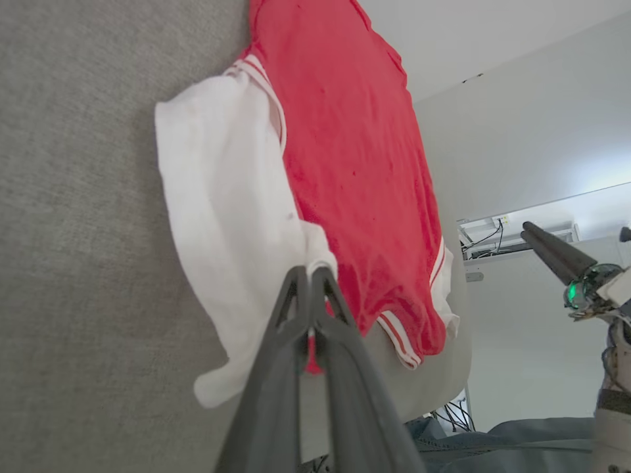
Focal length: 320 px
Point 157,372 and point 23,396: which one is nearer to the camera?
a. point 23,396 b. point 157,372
a.
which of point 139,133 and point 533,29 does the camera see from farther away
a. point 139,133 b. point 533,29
b.
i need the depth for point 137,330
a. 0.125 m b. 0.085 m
a.
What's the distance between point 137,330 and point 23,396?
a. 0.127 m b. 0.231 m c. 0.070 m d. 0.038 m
d.
